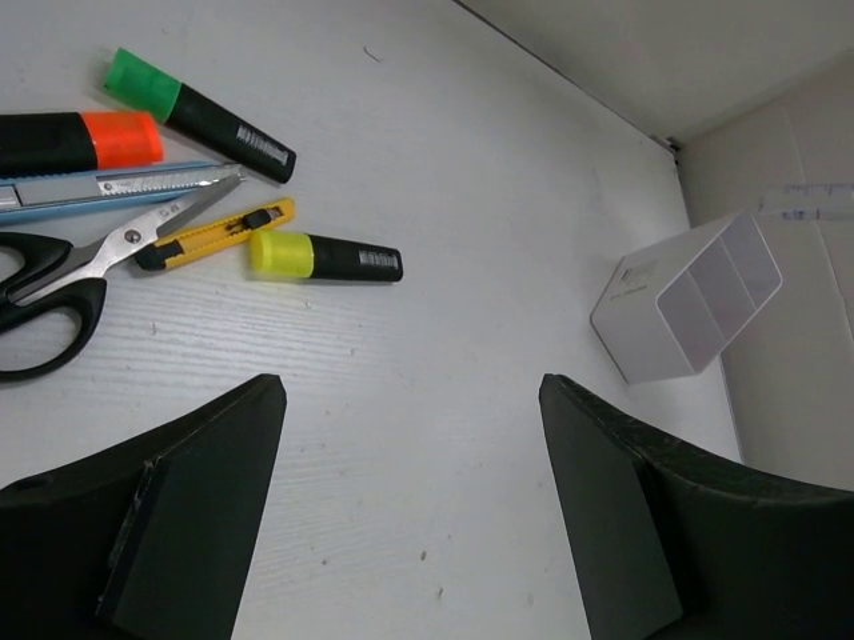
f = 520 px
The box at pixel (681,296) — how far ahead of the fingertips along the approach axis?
26.1 centimeters
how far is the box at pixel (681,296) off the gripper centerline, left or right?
25.2 centimeters to the right
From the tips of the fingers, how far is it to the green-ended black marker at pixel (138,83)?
23.3 centimeters
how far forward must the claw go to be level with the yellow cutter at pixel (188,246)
12.3 centimeters
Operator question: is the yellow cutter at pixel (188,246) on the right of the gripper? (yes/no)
No
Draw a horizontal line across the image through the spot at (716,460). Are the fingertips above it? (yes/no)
Yes
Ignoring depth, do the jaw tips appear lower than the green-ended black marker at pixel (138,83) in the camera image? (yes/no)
Yes
